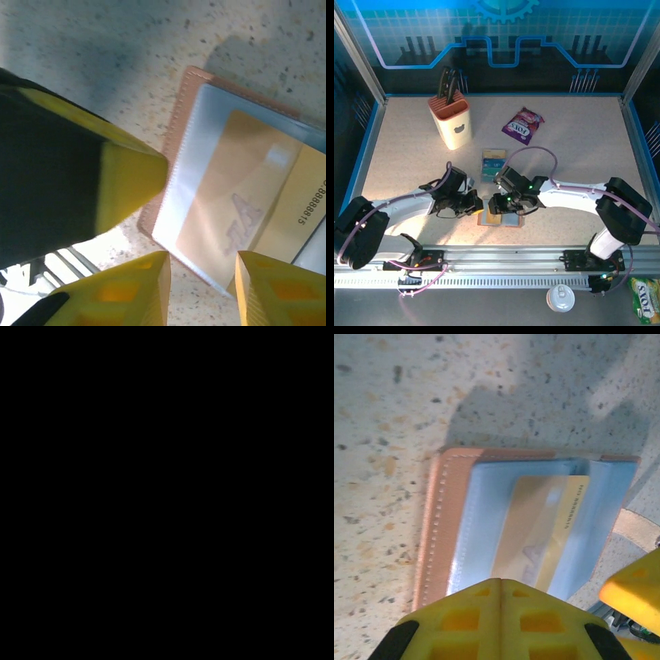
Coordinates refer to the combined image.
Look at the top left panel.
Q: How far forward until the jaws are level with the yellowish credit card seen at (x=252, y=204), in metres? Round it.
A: 0.03 metres.
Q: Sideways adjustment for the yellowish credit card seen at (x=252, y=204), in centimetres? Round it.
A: 2 centimetres right.
